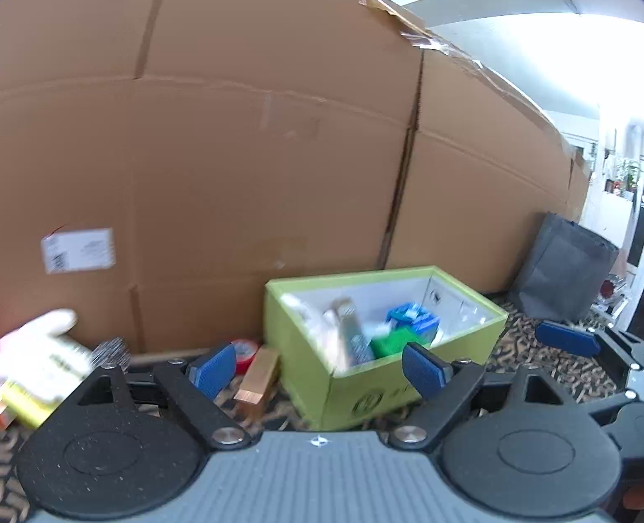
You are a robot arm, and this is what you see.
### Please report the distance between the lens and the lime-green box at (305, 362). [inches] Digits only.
10.6

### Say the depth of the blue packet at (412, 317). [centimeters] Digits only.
38.2

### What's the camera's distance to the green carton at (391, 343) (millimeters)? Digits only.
327

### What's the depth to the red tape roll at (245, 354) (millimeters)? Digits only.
332

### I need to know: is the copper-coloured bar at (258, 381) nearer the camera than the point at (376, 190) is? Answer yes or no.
yes

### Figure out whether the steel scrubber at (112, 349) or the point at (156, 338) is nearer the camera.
steel scrubber at (112, 349)

